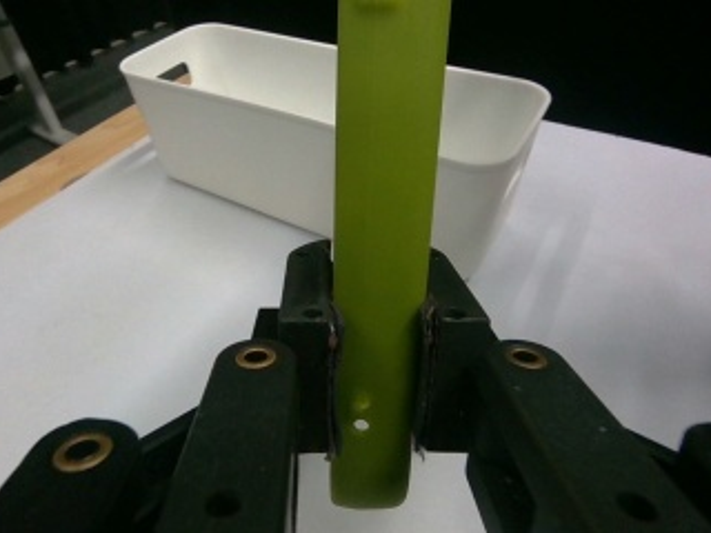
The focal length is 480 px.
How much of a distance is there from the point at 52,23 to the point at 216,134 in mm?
2188

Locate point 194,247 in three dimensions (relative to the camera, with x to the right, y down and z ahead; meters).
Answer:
(-0.114, -0.013, 0.331)

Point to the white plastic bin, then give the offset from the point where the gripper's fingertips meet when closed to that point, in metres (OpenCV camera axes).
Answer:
(292, 123), offset (-0.037, -0.090, 0.161)

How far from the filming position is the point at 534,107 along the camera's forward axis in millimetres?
289

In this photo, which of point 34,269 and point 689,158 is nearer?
point 34,269

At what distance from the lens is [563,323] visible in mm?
291

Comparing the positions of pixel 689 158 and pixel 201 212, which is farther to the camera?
pixel 689 158

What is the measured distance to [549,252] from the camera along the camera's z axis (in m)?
0.33

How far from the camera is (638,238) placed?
1.122 ft

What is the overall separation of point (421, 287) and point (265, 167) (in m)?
0.25

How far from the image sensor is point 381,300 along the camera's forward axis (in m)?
0.08

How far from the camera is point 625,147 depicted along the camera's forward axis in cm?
41.7

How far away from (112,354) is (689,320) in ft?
1.10

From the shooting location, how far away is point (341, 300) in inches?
3.38

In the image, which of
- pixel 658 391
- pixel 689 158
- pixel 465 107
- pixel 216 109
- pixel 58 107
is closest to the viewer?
pixel 658 391

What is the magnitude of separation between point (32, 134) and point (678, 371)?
2.02 m

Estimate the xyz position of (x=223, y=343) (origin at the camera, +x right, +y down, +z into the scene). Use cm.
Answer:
(-7.7, 4.5, 27.6)

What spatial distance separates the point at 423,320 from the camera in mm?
84
